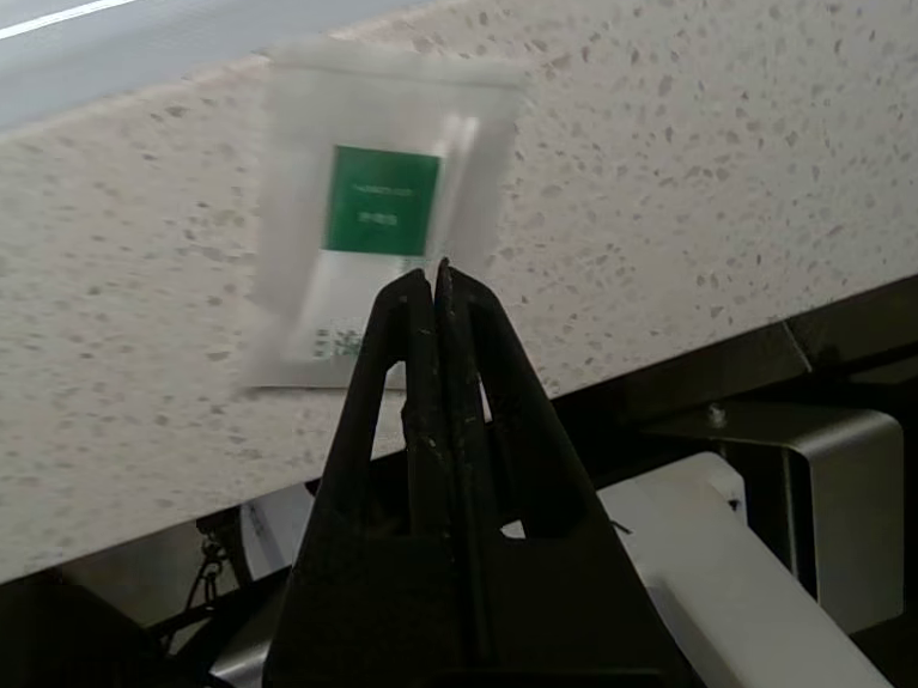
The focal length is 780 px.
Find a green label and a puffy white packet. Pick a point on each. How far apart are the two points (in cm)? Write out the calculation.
Green label: pixel (382, 178), depth ~ 21.1 cm
Puffy white packet: pixel (376, 109), depth ~ 20.5 cm
Offset across the image ~ 1.7 cm
Depth offset = 21.1 - 20.5 = 0.6 cm
Straight-line distance = sqrt(offset across the image**2 + depth offset**2) = sqrt(1.7**2 + 0.6**2) = 1.8 cm
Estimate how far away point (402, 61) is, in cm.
20.3
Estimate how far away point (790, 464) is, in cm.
37.8
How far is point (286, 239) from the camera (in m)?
0.21
